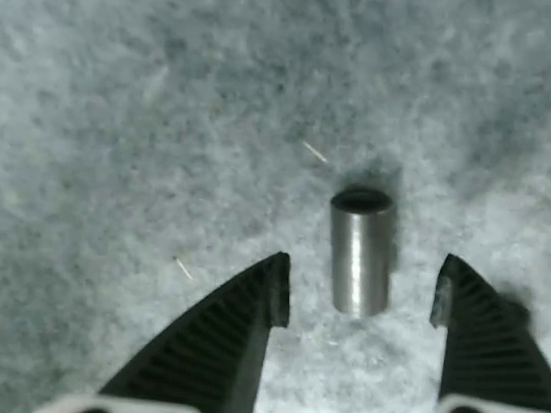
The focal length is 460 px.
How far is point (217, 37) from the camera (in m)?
0.120
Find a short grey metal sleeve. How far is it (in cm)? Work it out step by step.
Pixel: (362, 250)
Opposite edges: (361, 187), (361, 317)
Size in the image = 317 - 187 = 130 px
Actual size ≈ 3.9 cm
Depth = focal length · actual size / size in the image = 460 · 3.9 / 130 = 13.8 cm
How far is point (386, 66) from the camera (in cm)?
12.7
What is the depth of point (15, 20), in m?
0.114
